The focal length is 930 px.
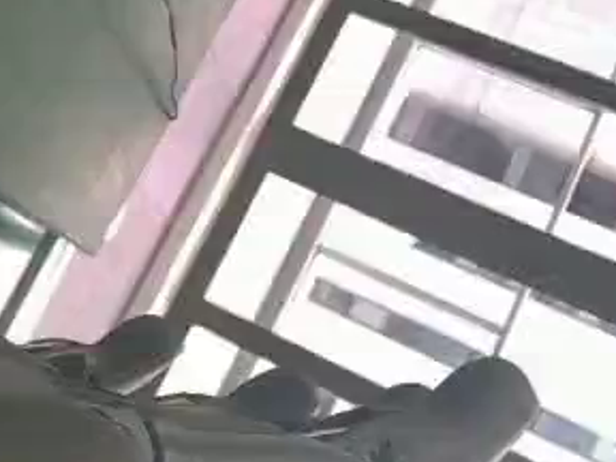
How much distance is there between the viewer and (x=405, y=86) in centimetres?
325.1

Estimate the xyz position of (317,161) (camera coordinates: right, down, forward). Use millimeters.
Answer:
(32, -244, 3194)

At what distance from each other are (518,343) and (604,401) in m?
0.300

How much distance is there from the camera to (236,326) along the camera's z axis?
3050mm

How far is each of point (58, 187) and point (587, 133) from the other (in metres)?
2.742

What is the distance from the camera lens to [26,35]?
1.706 feet

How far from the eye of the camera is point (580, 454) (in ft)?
9.223

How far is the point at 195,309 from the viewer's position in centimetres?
306.6

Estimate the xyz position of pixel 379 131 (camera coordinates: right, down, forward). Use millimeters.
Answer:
(247, -350, 3209)

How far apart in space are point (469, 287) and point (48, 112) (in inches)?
100.18

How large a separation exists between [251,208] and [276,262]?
0.206 metres

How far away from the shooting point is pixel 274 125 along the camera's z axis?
324.8 cm

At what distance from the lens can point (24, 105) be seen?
55.9 centimetres

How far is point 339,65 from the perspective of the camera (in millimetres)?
3306

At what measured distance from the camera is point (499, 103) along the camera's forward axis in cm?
320.6

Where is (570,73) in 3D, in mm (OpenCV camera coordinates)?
(913, -552, 3210)
